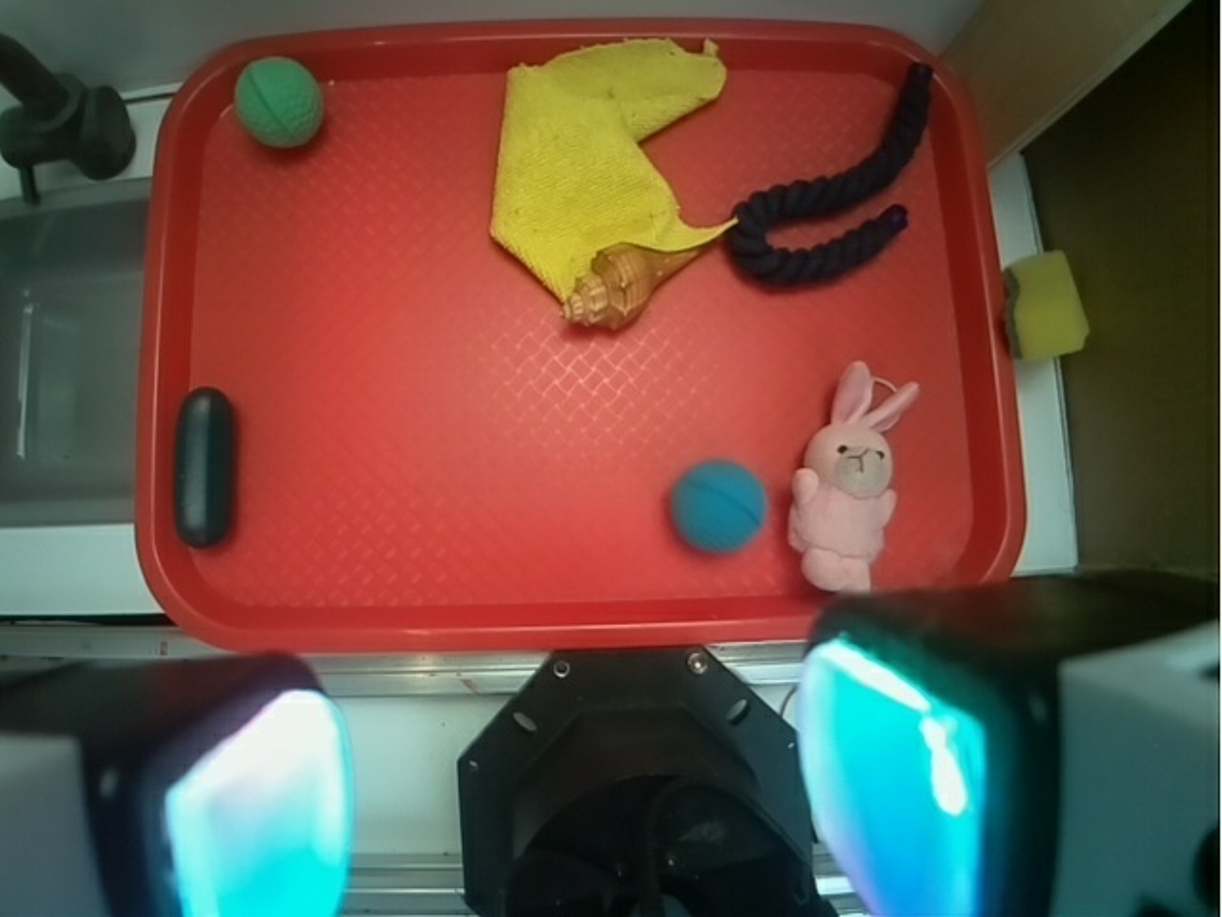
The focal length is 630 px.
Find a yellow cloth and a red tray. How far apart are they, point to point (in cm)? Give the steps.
Yellow cloth: at (583, 161), depth: about 30.7 cm
Red tray: at (440, 438), depth: about 30.6 cm
Offset across the image: about 15.4 cm
Depth offset = 30.7 - 30.6 = 0.1 cm
Total distance = sqrt(offset across the image^2 + depth offset^2) = sqrt(15.4^2 + 0.1^2) = 15.4 cm
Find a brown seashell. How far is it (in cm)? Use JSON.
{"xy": [623, 287], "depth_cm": 29.7}
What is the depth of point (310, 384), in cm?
30.8
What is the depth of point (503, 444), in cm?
30.6
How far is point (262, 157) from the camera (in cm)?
31.7
